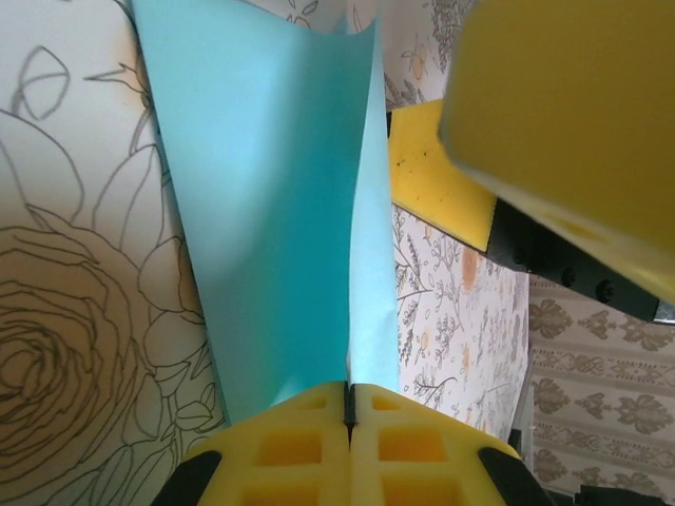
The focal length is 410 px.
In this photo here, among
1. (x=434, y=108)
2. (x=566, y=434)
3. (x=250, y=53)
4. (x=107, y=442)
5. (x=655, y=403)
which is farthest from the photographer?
(x=566, y=434)

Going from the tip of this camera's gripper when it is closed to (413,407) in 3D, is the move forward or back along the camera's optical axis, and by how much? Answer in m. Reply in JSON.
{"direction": "back", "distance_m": 0.017}

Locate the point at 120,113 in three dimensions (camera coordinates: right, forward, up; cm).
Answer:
(-3.7, 6.8, 2.4)

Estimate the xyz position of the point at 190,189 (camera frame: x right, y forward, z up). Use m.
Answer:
(-0.029, 0.080, 0.013)

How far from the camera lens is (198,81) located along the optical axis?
7.9cm

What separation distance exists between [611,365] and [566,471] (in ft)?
0.75

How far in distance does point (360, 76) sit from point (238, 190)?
4.9 cm

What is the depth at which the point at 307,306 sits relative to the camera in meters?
0.10

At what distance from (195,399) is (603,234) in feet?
0.26

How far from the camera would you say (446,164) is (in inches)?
5.29

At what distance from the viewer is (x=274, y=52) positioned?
97mm

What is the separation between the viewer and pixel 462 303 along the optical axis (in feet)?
0.88

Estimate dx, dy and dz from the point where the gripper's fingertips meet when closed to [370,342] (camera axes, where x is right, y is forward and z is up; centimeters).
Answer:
(0.6, 1.5, 1.1)

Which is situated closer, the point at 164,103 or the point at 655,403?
the point at 164,103

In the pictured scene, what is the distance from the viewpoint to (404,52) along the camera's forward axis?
0.17m

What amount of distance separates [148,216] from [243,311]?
0.03 metres

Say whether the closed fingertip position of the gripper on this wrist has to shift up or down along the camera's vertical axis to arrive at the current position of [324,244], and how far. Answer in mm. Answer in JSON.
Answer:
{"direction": "up", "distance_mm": 37}

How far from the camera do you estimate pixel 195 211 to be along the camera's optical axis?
81 millimetres

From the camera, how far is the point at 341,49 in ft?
0.38

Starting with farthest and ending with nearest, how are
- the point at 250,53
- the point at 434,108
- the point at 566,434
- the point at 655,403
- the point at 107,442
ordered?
1. the point at 566,434
2. the point at 655,403
3. the point at 434,108
4. the point at 250,53
5. the point at 107,442

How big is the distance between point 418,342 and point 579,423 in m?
0.65

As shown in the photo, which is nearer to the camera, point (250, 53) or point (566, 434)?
point (250, 53)

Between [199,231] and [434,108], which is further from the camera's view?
[434,108]

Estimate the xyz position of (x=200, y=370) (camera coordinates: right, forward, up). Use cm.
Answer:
(-2.9, 8.5, -2.4)

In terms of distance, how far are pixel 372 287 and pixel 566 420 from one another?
739 mm

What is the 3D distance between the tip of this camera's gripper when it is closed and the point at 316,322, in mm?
22

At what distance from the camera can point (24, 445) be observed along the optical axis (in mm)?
58
